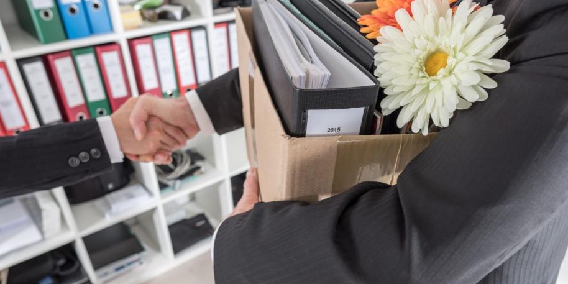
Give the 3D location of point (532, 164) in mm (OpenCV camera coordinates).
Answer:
(211, 19, 304)

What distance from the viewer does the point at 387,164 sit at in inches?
19.4

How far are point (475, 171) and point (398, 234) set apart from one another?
96 millimetres

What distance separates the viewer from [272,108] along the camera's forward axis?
1.57ft

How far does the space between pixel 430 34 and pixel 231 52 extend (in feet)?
4.52

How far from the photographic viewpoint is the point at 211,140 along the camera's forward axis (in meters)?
1.83

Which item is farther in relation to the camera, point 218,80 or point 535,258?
point 218,80

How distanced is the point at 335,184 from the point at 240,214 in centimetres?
16

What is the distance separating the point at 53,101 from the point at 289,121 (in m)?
1.21

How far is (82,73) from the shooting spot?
1.34 m

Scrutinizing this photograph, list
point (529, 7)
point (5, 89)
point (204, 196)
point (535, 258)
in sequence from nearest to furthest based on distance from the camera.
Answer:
1. point (529, 7)
2. point (535, 258)
3. point (5, 89)
4. point (204, 196)

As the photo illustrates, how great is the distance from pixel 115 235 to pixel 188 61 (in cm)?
100

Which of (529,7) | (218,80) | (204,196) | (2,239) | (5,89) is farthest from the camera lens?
(204,196)

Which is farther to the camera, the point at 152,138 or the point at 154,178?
the point at 154,178

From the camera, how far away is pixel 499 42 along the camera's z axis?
34 cm

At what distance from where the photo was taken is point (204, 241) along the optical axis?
78.2 inches

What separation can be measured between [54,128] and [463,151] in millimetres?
870

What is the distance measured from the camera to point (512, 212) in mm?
317

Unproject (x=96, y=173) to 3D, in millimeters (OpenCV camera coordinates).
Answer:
(-441, 73, 873)

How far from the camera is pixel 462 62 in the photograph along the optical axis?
36cm

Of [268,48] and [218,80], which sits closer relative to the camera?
[268,48]

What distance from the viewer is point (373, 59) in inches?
18.4

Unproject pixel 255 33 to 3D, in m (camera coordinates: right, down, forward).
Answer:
(-0.05, -0.20, 0.68)
